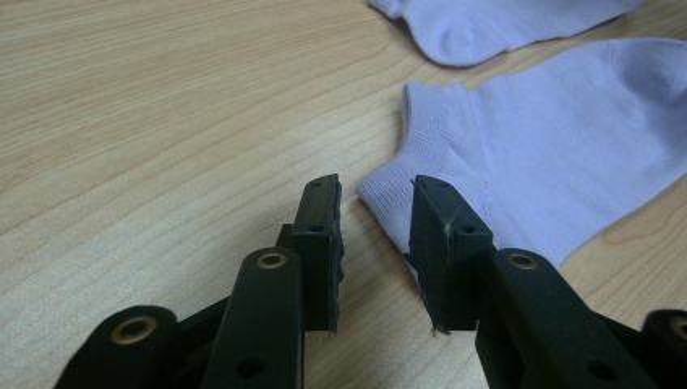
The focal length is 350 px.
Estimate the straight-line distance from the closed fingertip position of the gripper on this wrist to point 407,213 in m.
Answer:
0.013

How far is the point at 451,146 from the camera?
0.454 ft

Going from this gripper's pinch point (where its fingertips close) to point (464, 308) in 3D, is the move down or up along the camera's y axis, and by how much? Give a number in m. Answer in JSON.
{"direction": "down", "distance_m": 0.018}

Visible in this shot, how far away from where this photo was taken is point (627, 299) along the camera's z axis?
5.11 inches

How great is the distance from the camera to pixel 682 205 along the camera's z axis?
15.6cm

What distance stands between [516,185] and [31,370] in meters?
0.166

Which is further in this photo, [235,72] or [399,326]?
[235,72]

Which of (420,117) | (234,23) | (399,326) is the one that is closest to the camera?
(399,326)

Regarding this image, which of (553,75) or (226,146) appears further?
(553,75)

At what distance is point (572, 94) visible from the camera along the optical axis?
0.171 m

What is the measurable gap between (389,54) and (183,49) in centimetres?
9.3

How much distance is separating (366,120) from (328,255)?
0.088m

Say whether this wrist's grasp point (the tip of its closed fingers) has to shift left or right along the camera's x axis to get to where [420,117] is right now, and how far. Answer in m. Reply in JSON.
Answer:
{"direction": "right", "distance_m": 0.021}

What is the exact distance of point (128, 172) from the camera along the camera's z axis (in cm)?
12.0

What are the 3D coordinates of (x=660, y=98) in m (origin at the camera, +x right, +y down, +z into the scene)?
(0.157, -0.048, 0.173)

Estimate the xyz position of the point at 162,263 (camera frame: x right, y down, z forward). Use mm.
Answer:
(-56, 21, 109)

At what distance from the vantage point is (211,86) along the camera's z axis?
143mm

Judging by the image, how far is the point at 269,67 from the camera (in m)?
0.153

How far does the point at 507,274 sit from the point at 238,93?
0.121 metres

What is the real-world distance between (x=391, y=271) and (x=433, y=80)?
97 mm

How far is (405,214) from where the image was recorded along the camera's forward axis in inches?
4.61

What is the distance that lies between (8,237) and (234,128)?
0.249 ft

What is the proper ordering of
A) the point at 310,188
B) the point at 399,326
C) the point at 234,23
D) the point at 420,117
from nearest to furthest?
1. the point at 310,188
2. the point at 399,326
3. the point at 420,117
4. the point at 234,23

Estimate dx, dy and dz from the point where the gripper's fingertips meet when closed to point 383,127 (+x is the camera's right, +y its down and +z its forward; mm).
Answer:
(7, -36, 34)

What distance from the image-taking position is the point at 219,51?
0.501ft

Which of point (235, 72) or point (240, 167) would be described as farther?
point (235, 72)

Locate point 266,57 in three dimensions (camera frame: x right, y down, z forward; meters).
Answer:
(-0.034, -0.061, 0.155)
